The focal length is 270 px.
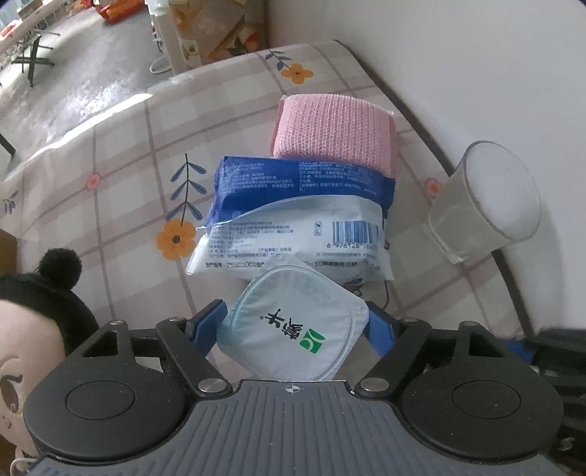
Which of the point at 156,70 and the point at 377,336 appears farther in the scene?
the point at 156,70

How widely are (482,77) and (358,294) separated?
20.9cm

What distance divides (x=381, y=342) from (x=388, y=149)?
16.5 centimetres

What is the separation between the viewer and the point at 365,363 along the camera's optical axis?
178 mm

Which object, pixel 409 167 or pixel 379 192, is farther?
pixel 409 167

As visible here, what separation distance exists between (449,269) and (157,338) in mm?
210

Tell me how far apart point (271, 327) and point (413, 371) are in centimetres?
6.7

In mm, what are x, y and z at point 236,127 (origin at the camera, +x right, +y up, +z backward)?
(-54, 106, -236)

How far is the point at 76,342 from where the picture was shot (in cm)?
11.3

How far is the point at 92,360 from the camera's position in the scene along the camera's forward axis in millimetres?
62

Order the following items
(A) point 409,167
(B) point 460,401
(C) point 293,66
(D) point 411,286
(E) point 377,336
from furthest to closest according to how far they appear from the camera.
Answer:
(C) point 293,66, (A) point 409,167, (D) point 411,286, (E) point 377,336, (B) point 460,401

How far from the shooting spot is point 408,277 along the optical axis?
19.8 centimetres

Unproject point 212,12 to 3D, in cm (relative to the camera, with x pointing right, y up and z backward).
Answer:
(-15.0, 42.3, -35.5)

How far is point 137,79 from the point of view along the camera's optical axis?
83.7cm

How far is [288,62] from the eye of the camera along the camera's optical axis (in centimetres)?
26.5

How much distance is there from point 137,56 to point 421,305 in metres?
1.412

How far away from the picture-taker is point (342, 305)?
0.122 metres

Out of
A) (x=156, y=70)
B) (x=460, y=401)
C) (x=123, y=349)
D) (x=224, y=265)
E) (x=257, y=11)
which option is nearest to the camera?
(x=460, y=401)

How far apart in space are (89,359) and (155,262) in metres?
0.144

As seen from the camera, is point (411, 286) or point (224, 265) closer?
point (224, 265)

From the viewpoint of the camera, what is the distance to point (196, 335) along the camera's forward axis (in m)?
0.097

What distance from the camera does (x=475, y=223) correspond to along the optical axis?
5.92 inches

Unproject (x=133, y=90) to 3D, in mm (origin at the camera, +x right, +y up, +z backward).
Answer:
(-623, 593, -816)
